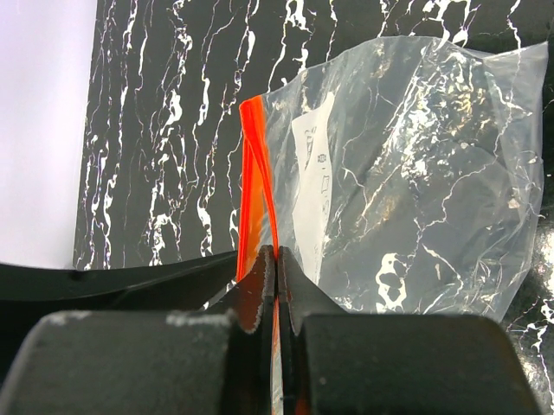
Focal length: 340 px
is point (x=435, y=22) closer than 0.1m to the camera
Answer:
nope
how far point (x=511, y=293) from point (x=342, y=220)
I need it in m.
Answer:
0.12m
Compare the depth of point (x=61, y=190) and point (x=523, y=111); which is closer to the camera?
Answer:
point (x=523, y=111)
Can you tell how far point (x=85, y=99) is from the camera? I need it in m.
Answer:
0.56m
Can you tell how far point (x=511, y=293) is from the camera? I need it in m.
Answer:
0.21m
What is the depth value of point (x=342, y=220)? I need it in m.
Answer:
0.28m
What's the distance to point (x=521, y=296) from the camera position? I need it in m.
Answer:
0.21m
